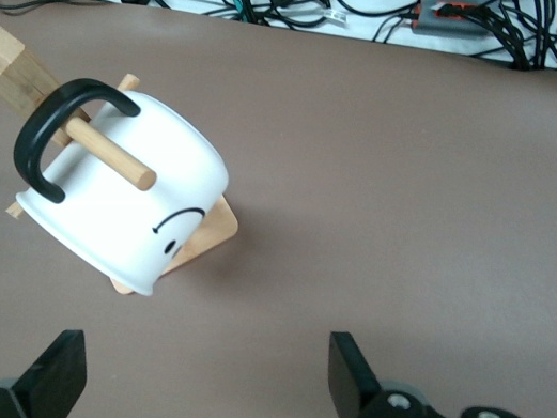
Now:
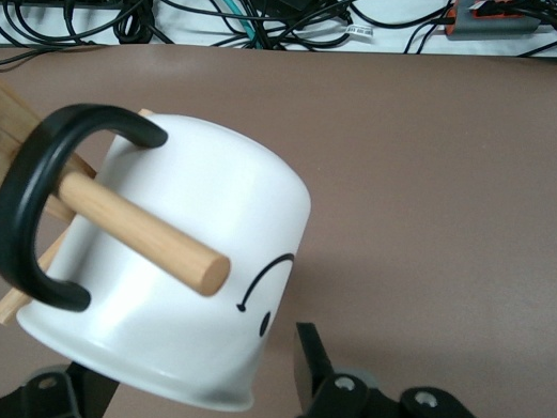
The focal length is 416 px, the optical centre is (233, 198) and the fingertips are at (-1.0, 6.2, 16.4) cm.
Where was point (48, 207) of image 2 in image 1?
[55, 136]
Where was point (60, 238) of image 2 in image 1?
[56, 156]
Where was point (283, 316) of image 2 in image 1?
[222, 260]
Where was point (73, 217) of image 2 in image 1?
[69, 143]
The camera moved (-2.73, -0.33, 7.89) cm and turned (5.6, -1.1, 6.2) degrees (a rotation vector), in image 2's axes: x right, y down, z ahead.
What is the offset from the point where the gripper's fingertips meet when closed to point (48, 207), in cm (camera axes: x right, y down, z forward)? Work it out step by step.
Match in image 1: (55, 136)
Lens distortion: small, but there's too little parallax to triangulate reliably
Depth by eye ≈ 14.5 cm
Right of the camera = (x − centre x) × depth ÷ focal length = (48 − 233) × 14.5 ÷ 416 = -6.4 cm
Down from the camera = (y − centre y) × depth ÷ focal length = (207 − 198) × 14.5 ÷ 416 = 0.3 cm
Offset = (right, down, depth) − fingertips = (-6.4, 0.3, 14.5) − (-1.0, 6.2, 16.4) = (-5.4, -5.9, -1.9) cm
Between the fingers? no
